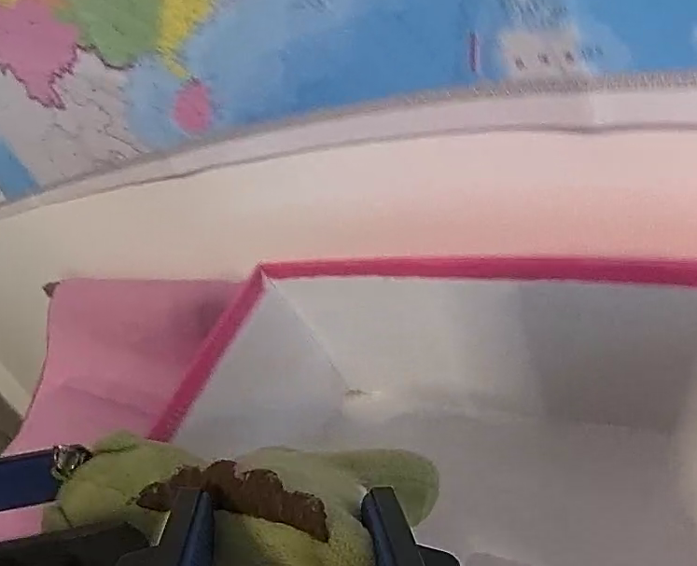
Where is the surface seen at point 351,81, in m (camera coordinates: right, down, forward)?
(0.002, -0.085, 0.232)

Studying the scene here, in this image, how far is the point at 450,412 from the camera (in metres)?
0.27

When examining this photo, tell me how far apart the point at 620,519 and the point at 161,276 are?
373 millimetres

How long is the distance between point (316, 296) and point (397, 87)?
3.80 inches

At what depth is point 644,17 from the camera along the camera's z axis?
0.15 meters

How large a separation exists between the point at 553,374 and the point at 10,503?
0.685ft

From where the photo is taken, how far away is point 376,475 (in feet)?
0.45

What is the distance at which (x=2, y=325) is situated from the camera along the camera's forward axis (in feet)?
3.10

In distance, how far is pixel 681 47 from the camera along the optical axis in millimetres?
151

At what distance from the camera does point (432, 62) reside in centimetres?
20.7

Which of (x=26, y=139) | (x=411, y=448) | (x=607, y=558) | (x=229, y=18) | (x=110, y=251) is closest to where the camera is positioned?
(x=607, y=558)

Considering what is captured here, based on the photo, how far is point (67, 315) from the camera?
0.49m

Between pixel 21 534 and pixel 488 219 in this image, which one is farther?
pixel 21 534

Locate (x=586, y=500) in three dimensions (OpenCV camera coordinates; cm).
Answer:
(9.8, 8.4, 20.6)

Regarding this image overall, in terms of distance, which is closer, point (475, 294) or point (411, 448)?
point (475, 294)

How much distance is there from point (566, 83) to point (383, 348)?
0.14m

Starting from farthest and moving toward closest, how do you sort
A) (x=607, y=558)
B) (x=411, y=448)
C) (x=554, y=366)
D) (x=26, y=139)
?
(x=26, y=139), (x=411, y=448), (x=554, y=366), (x=607, y=558)

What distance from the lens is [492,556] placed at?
0.20m

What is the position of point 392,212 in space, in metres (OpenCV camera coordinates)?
(0.021, -0.034, 0.274)

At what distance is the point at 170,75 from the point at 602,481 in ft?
0.92

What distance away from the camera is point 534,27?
0.18 m

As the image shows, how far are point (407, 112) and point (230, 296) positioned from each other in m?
0.19
